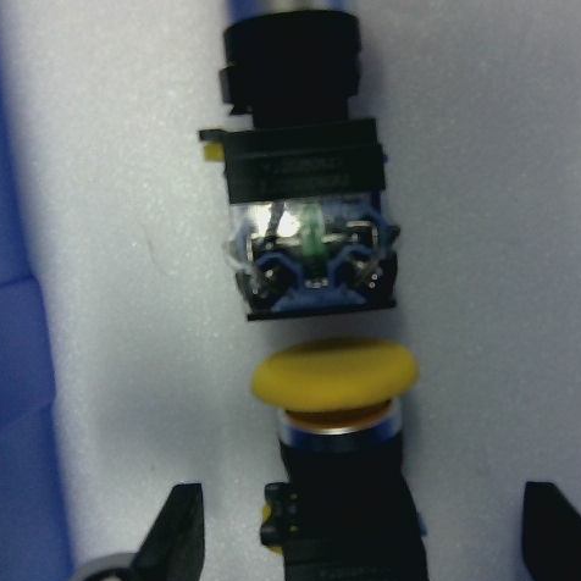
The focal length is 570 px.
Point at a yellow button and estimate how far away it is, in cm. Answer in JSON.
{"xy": [342, 372], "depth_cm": 12.4}
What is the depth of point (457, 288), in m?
0.150
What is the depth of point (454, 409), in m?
0.155
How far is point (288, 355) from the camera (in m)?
0.138
